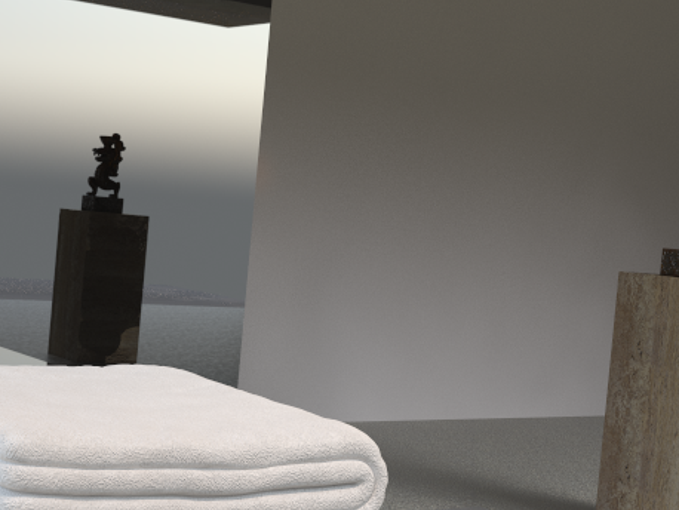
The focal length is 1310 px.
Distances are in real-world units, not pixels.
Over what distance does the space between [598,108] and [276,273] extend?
1.82 metres

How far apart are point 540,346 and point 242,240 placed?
5.32 ft

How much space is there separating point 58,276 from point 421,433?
154 cm

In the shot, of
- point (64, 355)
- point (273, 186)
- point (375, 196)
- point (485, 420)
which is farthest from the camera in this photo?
point (485, 420)

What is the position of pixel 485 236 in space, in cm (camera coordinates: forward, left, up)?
(543, -59, 8)

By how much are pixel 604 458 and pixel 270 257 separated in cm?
156

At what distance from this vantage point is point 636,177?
5.99 meters

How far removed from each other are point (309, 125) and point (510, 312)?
131 cm

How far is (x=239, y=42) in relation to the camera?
4.59 metres

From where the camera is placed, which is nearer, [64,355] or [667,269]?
[667,269]

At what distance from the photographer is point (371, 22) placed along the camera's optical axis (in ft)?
16.3

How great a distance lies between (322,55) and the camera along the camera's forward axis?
482cm

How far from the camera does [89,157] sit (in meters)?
4.25

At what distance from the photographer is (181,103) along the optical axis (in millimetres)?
4458

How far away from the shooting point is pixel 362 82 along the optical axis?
4.95 meters

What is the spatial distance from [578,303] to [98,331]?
92.7 inches

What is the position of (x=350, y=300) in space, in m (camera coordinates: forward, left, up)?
(5.00, -0.04, -0.17)

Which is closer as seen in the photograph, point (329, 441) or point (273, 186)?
point (329, 441)

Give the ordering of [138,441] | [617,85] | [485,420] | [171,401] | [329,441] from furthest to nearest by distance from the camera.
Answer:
[617,85] → [485,420] → [171,401] → [329,441] → [138,441]

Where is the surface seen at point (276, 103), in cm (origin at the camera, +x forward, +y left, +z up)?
(471, 23, 54)

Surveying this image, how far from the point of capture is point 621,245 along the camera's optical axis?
19.6 ft

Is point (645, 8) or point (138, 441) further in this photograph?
point (645, 8)

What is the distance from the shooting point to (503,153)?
5.45m
